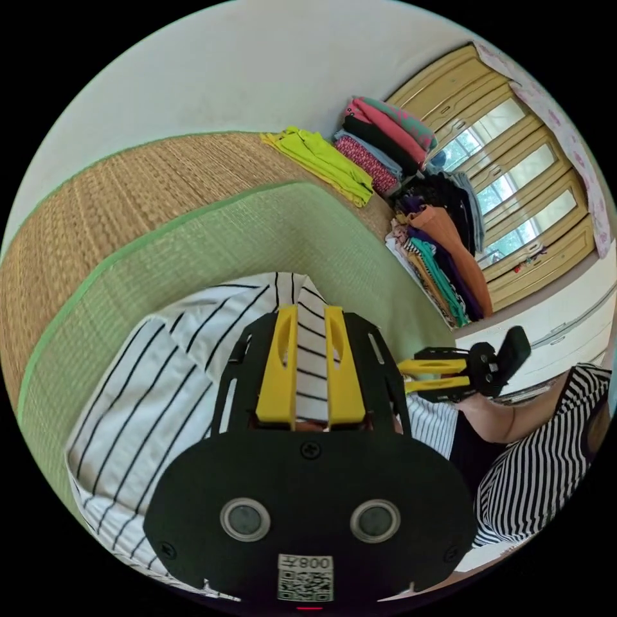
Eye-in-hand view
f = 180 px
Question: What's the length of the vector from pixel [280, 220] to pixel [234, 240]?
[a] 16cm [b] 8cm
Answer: [b]

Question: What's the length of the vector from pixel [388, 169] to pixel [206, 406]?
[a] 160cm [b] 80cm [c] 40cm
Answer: [b]

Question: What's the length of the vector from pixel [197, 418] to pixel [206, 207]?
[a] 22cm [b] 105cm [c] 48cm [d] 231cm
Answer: [a]

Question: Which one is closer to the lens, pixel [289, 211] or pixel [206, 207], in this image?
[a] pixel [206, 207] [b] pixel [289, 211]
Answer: [a]

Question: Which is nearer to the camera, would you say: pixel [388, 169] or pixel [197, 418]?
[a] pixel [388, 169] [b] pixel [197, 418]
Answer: [b]

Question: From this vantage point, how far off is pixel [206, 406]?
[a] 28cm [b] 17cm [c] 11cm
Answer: [c]

